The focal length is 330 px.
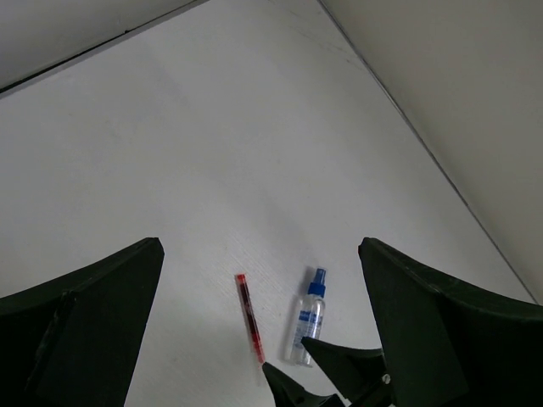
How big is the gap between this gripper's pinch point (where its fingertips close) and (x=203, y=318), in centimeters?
28.0

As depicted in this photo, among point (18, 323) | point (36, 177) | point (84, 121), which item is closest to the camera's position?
point (18, 323)

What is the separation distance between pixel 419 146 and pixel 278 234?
372 mm

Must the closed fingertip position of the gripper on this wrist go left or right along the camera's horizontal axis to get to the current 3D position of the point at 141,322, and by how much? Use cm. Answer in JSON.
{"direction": "left", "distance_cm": 4.5}

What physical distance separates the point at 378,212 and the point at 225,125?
292 millimetres

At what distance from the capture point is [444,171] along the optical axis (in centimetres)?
67.3

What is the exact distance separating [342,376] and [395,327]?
0.239m

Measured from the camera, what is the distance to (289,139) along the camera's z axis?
50.3 cm

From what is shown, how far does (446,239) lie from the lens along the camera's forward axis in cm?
63.3

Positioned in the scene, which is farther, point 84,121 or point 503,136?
point 503,136

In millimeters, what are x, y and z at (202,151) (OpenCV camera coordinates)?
(-93, -74, 433)

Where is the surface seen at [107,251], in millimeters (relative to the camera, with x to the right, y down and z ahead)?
(-181, 47, 358)

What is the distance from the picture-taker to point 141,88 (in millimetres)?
411

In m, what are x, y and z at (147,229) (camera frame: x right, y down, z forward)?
(-0.146, 0.024, 0.382)

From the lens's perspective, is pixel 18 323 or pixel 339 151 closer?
pixel 18 323

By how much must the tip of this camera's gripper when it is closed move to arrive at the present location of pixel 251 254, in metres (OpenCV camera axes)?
(-0.024, 0.045, 0.288)

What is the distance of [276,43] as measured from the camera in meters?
0.529

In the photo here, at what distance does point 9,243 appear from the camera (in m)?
0.319

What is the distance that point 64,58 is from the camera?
38.9 centimetres

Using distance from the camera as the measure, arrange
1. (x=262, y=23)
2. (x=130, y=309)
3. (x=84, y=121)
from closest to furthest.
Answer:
(x=130, y=309), (x=84, y=121), (x=262, y=23)

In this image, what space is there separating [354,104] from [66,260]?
19.43 inches

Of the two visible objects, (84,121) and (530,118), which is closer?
(84,121)

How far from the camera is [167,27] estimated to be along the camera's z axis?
1.460ft

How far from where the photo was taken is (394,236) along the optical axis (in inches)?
22.33

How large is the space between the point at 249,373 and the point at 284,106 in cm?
37.8

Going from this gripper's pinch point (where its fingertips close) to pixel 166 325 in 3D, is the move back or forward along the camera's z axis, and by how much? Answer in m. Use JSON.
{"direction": "forward", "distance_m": 0.222}

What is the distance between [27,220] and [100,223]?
0.216ft
